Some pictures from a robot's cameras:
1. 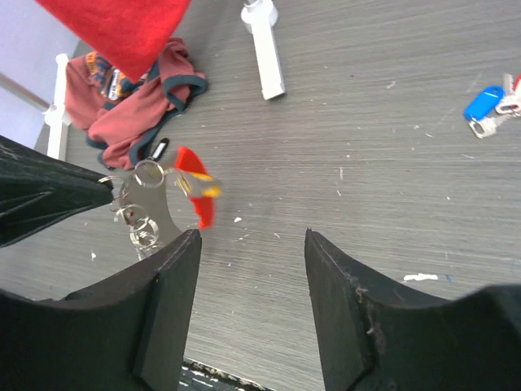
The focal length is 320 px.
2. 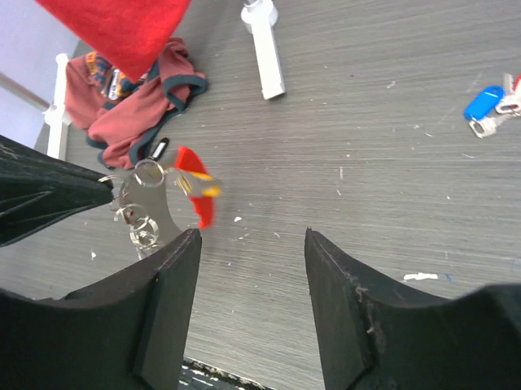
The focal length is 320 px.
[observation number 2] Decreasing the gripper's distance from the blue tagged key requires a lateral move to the right.
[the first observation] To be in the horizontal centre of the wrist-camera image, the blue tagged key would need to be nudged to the left.
